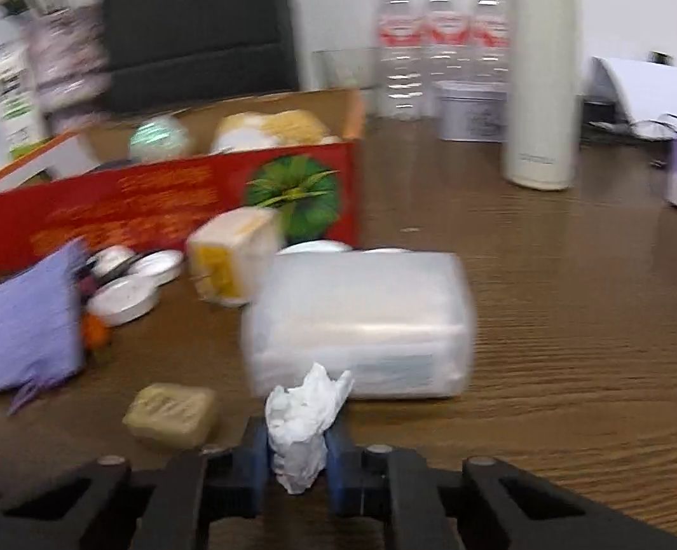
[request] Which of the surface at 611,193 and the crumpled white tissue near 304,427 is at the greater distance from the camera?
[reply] The surface at 611,193.
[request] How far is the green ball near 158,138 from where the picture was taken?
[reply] About 421mm.
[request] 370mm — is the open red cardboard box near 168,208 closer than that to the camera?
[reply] Yep.
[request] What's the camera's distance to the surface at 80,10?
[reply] About 506mm.
